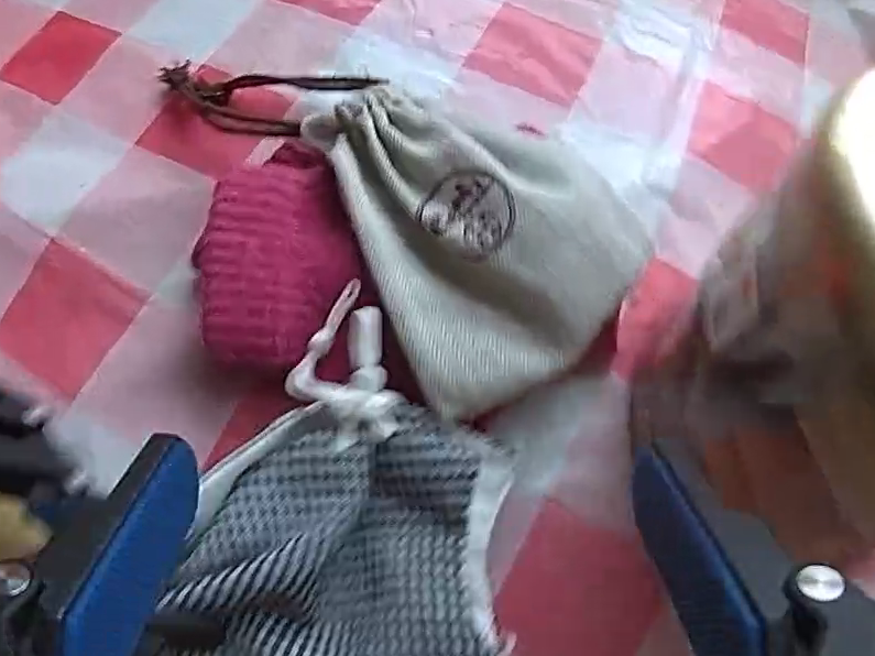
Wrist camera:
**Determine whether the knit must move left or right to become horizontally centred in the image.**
right

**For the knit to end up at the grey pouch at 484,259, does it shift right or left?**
right

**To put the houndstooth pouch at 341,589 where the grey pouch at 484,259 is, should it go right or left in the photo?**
right

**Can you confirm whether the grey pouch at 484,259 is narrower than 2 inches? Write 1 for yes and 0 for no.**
0

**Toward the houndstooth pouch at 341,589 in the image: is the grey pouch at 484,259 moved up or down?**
down

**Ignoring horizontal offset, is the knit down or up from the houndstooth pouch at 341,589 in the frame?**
up

